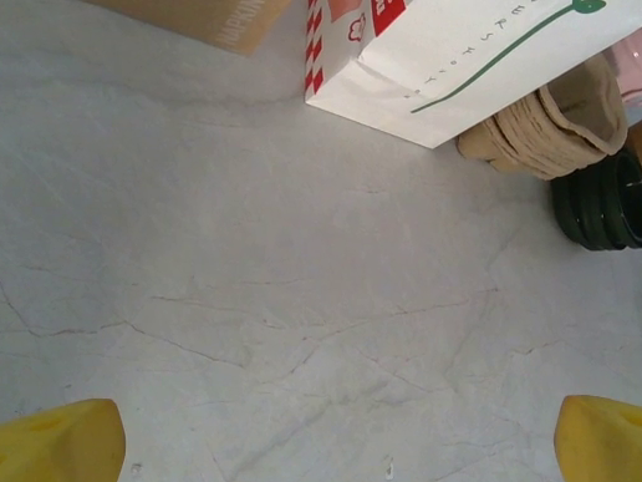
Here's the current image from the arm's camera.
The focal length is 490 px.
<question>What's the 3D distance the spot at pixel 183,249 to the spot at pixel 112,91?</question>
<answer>8.6 cm.</answer>
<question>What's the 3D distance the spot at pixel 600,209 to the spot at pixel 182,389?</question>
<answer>35.2 cm.</answer>
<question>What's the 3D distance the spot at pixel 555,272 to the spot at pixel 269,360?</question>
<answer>28.4 cm.</answer>
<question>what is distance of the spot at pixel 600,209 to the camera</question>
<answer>39.4 cm.</answer>
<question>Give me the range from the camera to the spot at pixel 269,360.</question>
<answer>25.0 cm.</answer>
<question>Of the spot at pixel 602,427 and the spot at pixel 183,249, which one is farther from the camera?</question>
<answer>The spot at pixel 183,249.</answer>
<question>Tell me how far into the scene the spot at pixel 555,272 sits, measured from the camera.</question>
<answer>41.5 cm.</answer>
